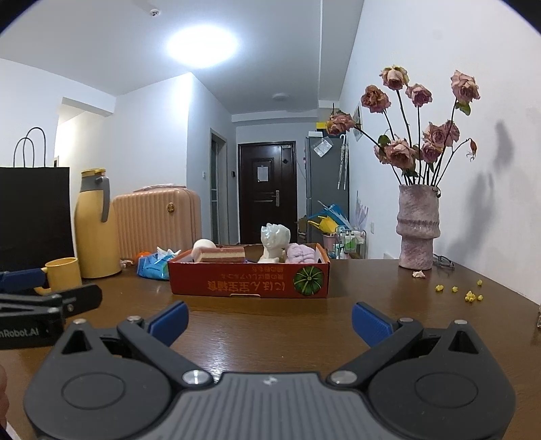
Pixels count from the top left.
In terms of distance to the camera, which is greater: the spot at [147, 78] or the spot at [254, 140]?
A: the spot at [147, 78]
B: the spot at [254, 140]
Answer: B
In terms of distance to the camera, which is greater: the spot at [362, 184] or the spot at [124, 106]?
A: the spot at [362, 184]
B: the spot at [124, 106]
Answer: B
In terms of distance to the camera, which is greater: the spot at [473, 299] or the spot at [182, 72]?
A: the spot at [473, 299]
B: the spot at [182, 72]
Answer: B
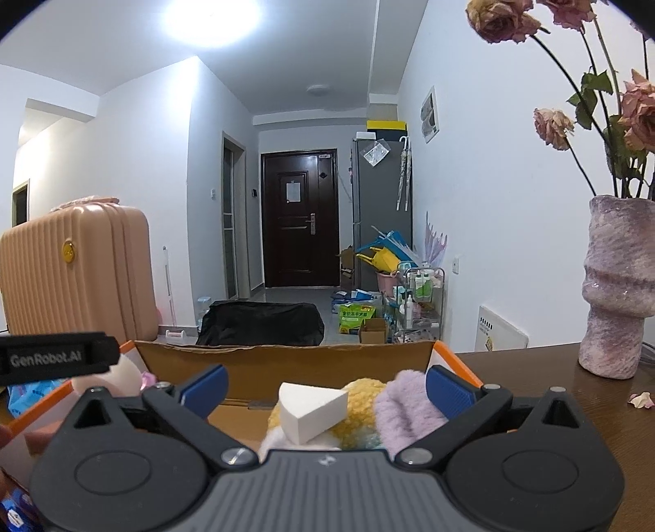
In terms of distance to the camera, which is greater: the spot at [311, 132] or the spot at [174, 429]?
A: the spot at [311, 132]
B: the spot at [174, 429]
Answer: A
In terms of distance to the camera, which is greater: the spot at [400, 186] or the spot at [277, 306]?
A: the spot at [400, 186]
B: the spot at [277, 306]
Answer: A
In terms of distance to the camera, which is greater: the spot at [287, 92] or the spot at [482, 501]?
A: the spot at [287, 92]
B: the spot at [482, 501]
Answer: A
